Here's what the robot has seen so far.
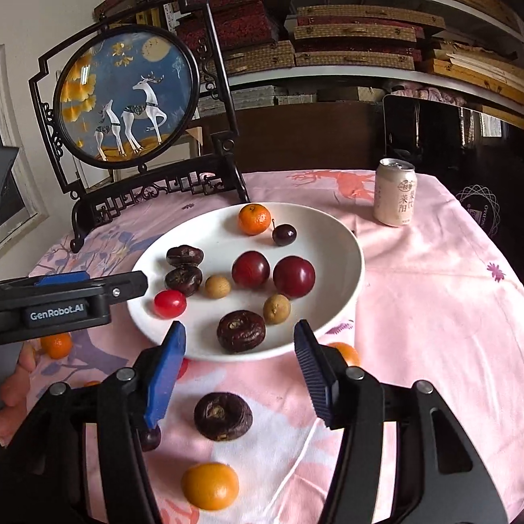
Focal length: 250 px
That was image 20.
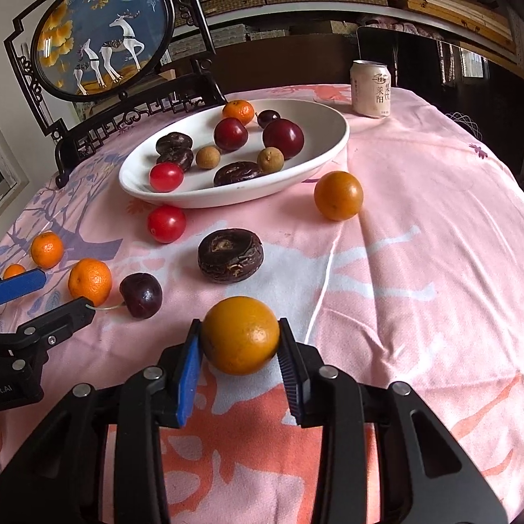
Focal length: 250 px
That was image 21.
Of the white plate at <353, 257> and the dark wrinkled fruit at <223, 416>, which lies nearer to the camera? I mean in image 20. The dark wrinkled fruit.
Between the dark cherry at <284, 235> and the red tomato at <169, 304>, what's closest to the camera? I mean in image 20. The red tomato.
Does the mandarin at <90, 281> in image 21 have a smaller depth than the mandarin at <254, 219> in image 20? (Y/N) Y.
